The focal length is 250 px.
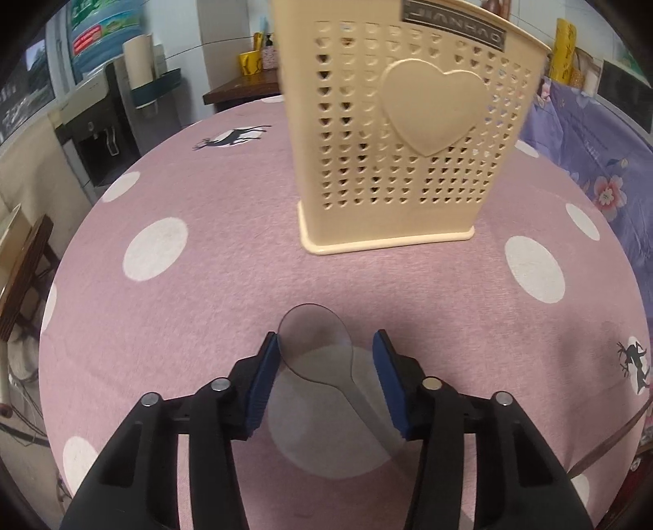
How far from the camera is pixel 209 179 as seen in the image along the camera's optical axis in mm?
229

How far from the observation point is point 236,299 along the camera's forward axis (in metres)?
0.145

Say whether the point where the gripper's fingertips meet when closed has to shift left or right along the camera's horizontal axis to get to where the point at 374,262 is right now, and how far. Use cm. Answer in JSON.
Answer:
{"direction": "right", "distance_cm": 3.1}

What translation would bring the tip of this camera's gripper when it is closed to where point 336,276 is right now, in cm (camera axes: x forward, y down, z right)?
(2.3, -3.3, 0.6)

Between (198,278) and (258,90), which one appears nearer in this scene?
(198,278)

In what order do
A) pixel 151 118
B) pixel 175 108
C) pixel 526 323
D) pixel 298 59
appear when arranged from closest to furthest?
pixel 298 59 → pixel 526 323 → pixel 151 118 → pixel 175 108

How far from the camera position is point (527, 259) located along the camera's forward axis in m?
0.159

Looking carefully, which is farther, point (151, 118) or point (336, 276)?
point (151, 118)

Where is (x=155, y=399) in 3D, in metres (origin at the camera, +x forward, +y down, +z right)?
(0.062, 0.043, -0.058)

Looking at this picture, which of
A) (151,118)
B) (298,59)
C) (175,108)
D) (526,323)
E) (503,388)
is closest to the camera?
(298,59)

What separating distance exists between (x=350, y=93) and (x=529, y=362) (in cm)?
17.7

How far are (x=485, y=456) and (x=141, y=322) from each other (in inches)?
7.72

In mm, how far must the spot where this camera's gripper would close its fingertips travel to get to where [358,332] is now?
17

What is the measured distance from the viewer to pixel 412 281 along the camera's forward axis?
0.491 ft

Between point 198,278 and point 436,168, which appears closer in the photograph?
point 436,168

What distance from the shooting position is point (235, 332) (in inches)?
5.22

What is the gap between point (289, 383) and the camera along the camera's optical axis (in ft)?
0.382

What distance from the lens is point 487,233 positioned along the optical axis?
0.574 ft

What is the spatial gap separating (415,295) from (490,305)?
0.178ft

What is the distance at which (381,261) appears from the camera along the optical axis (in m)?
0.160

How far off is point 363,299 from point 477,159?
108 mm

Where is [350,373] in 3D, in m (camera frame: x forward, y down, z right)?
(0.119, 0.050, 0.012)

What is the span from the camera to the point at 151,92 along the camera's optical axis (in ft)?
1.389

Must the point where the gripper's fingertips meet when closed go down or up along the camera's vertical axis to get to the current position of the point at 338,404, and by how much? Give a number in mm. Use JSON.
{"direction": "down", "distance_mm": 29}

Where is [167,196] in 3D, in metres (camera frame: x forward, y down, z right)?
(0.218, -0.082, -0.169)

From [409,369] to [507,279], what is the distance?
12.3cm

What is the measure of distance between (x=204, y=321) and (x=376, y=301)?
104 mm
